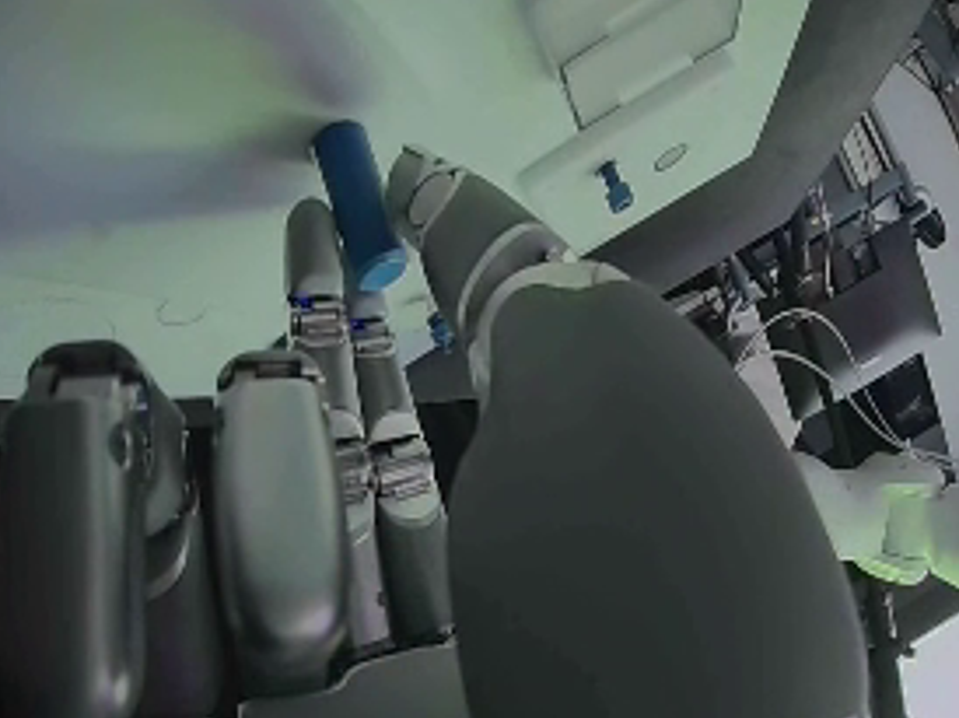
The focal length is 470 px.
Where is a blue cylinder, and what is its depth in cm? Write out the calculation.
Pixel: (351, 176)
Endpoints: (333, 124), (384, 284)
Apparent size = sqrt((384 - 333)^2 + (284 - 124)^2) = 168 px
True size ≈ 4.2 cm
Depth = focal length * true size / apparent size = 470 * 4.2 / 168 = 11.8 cm
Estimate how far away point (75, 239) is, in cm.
11.7
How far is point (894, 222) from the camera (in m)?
1.154
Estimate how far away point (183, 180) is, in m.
0.125
